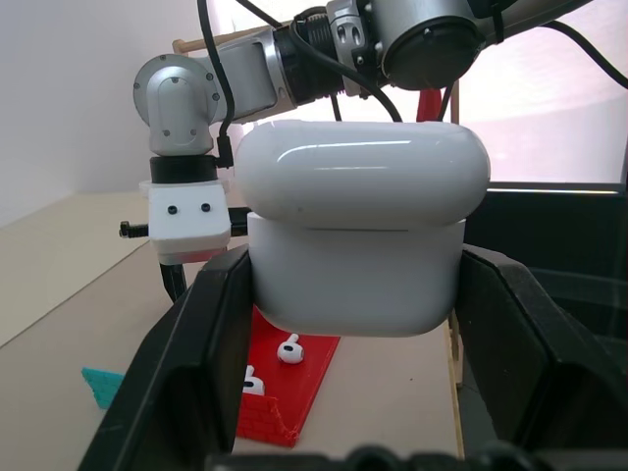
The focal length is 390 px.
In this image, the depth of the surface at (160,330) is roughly 6.6 cm.
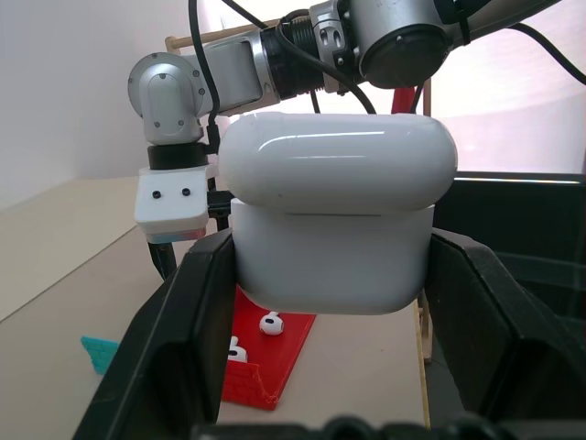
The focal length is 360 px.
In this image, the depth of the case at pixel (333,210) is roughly 7.9 cm.
